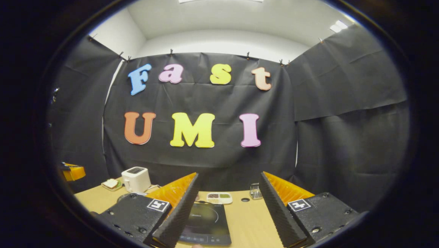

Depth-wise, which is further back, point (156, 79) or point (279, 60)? point (279, 60)
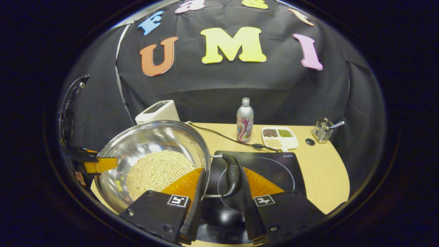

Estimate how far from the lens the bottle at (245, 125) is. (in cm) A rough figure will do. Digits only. 41
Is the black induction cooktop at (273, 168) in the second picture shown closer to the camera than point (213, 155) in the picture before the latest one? yep
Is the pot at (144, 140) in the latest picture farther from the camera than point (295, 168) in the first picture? nope
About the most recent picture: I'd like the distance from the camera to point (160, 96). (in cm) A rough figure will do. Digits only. 66
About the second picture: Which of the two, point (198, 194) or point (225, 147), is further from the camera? point (225, 147)
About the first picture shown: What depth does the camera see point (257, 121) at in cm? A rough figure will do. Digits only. 99
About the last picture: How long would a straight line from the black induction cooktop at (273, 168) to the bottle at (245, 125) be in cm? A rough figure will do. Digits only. 21
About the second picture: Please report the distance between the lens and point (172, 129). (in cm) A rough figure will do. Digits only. 25
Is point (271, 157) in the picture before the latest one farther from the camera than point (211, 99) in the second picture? yep
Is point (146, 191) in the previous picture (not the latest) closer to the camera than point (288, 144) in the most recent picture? nope
